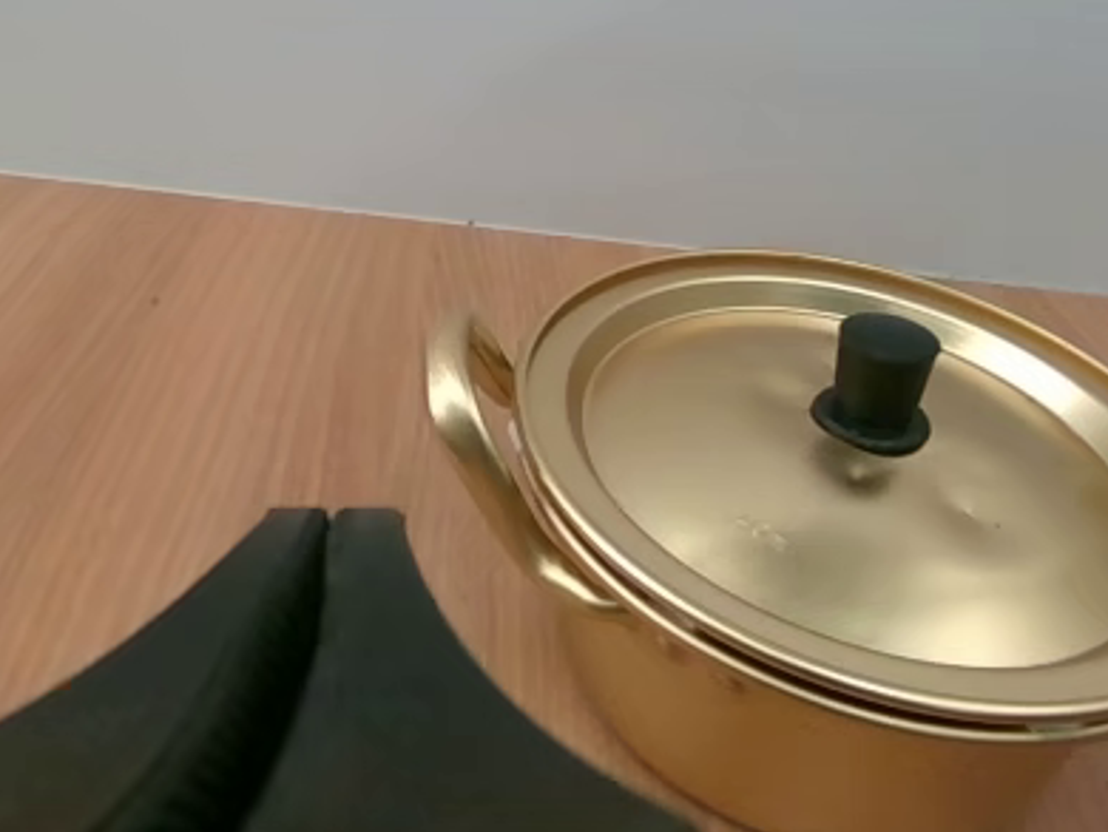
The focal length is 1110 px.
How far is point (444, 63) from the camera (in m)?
0.469
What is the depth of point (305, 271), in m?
0.454
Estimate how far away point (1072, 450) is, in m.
0.278
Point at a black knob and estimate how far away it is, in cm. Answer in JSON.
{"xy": [867, 410], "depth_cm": 25.6}
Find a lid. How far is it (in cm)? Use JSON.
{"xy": [936, 515], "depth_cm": 24.1}
